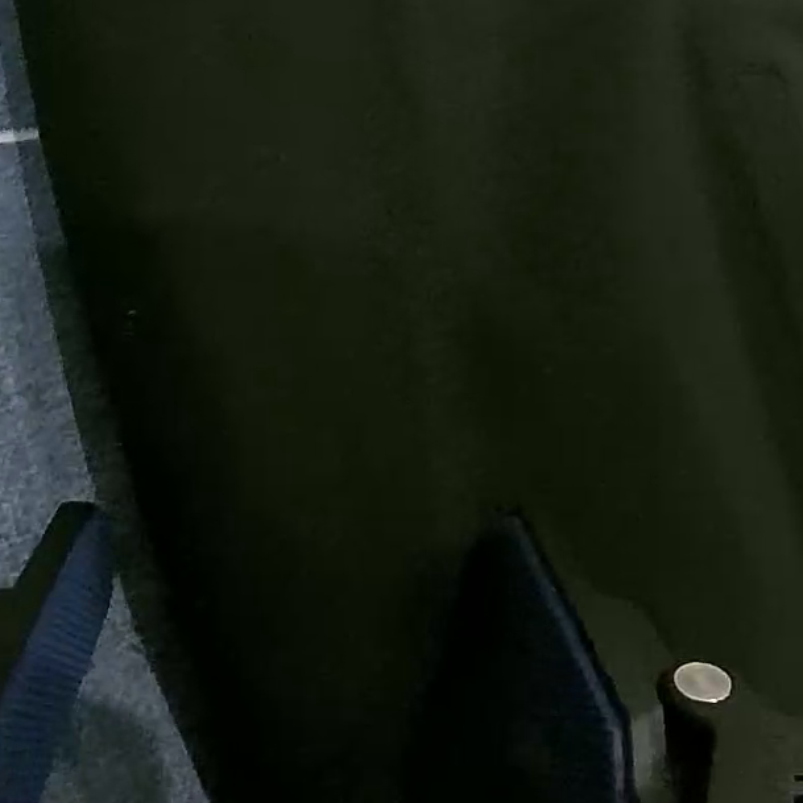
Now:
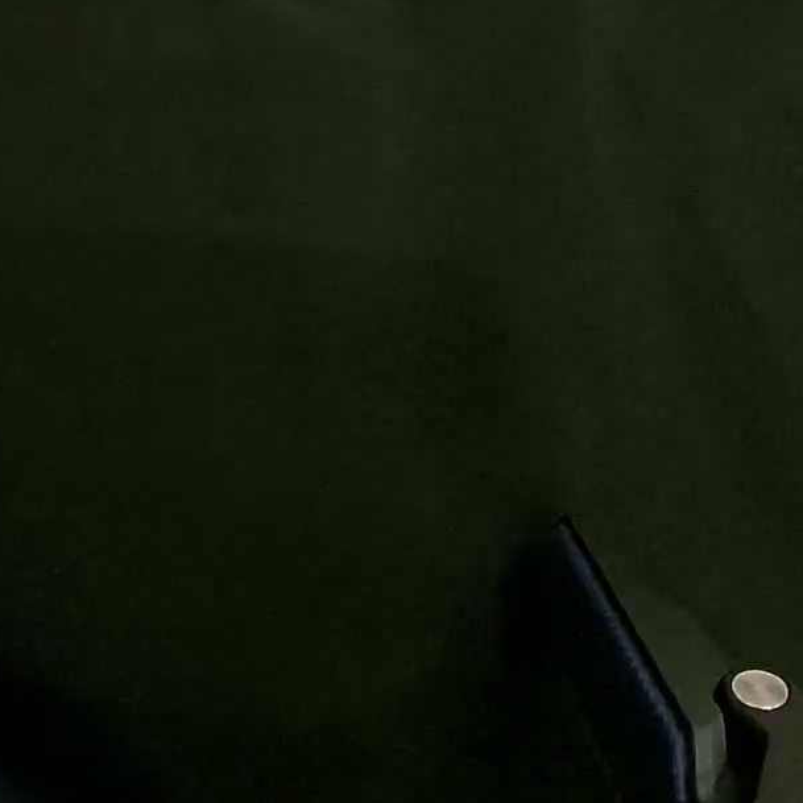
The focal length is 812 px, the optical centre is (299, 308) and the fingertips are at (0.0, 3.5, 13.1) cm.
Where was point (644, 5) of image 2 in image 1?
[704, 19]
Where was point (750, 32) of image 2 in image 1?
[776, 65]
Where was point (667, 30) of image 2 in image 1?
[709, 46]
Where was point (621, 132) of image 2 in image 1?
[663, 114]
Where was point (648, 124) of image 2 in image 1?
[684, 114]
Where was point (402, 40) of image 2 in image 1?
[510, 1]
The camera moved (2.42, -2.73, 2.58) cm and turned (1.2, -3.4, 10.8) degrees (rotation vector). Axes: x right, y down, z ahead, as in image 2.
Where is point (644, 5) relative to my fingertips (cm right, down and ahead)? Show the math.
Match in image 1: (704, 19)
Lens distortion: too large to triangulate
Depth ≈ 17.2 cm
Right of the camera ≈ 8.2 cm
Down from the camera ≈ -7.2 cm
Offset = (right, down, depth) − fingertips = (8.2, -7.2, 17.2) − (0.0, 3.5, 13.1) = (8.2, -10.7, 4.1) cm
Between the fingers? no
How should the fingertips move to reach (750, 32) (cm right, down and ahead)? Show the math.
Match in image 1: (776, 65)
Lens distortion: too large to triangulate
Depth ≈ 17.7 cm
Right of the camera ≈ 11.6 cm
Down from the camera ≈ -7.1 cm
Offset = (right, down, depth) − fingertips = (11.6, -7.1, 17.7) − (0.0, 3.5, 13.1) = (11.6, -10.6, 4.6) cm
Between the fingers? no
